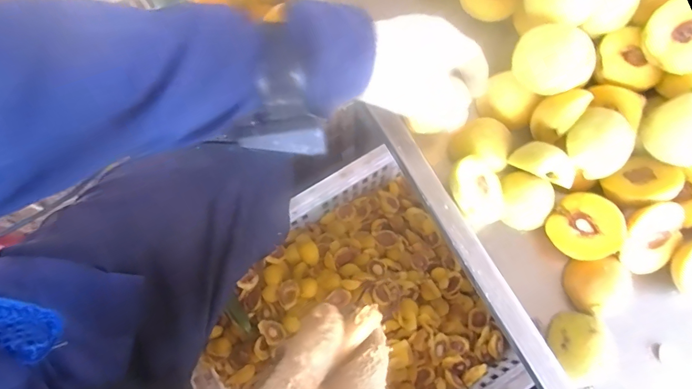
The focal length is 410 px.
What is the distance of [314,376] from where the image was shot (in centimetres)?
26.4

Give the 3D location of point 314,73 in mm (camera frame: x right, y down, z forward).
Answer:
(-23, -88, 302)

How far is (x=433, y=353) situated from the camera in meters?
0.562

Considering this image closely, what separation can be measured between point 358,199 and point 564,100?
0.345 meters

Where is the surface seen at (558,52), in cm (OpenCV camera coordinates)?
(19.9, -13.3, 38.5)

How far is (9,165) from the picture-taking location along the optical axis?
0.787 feet

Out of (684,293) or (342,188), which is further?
(342,188)

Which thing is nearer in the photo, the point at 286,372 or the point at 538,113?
the point at 286,372

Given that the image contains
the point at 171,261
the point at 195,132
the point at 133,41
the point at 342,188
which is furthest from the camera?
the point at 342,188

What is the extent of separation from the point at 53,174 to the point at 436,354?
0.496 metres

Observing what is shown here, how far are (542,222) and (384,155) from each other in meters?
0.240

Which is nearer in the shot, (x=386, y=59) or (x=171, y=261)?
(x=386, y=59)

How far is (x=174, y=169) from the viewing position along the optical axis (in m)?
0.400

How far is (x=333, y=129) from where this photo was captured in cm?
70.4

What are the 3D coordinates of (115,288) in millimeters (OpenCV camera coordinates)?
(-206, 85, 369)

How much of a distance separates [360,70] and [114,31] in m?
0.162

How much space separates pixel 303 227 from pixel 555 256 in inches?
13.91

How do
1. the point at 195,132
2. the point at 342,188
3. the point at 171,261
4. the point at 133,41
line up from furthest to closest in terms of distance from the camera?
the point at 342,188, the point at 171,261, the point at 195,132, the point at 133,41

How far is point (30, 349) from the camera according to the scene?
318 mm

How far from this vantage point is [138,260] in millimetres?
376

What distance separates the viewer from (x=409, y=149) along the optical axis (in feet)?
1.285

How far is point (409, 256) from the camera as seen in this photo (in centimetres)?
64.0

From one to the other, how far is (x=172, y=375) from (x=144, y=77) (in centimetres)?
29.5
